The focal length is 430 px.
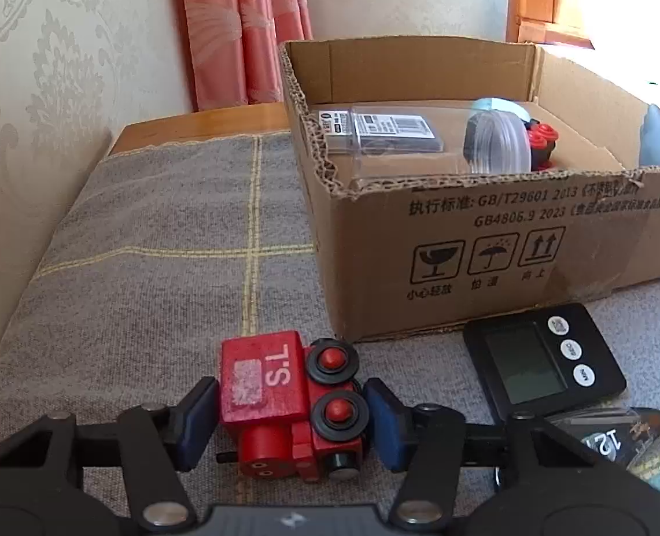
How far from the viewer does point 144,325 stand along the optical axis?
0.618ft

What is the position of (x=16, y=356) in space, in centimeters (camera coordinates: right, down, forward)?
(-15.6, 4.3, 17.1)

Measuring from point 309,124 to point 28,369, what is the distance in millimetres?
174

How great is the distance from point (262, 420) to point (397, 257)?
72 mm

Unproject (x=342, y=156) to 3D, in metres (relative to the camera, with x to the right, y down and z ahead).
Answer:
(0.009, -0.072, 0.272)

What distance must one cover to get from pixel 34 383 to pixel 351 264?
0.154 metres

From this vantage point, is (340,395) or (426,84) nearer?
(340,395)

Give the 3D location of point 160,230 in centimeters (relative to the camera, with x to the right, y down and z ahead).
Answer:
(-10.0, -2.3, 24.2)

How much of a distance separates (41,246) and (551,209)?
0.301 m

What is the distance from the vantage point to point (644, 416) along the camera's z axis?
0.138m

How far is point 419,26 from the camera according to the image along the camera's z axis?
4.108 ft

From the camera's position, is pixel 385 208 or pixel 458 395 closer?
pixel 385 208

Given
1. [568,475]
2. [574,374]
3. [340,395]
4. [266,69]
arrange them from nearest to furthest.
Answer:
[568,475] → [340,395] → [574,374] → [266,69]

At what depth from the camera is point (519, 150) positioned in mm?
195

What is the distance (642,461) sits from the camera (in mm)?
126

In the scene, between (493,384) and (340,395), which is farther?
(493,384)

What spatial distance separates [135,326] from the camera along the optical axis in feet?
0.616

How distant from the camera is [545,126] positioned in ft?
0.798

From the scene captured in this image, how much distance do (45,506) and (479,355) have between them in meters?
0.163

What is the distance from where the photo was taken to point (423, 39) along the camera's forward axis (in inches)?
13.06

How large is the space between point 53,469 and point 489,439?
9.3cm

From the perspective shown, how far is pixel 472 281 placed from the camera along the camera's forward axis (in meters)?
0.170

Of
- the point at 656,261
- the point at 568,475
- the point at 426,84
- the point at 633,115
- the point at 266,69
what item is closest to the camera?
the point at 568,475
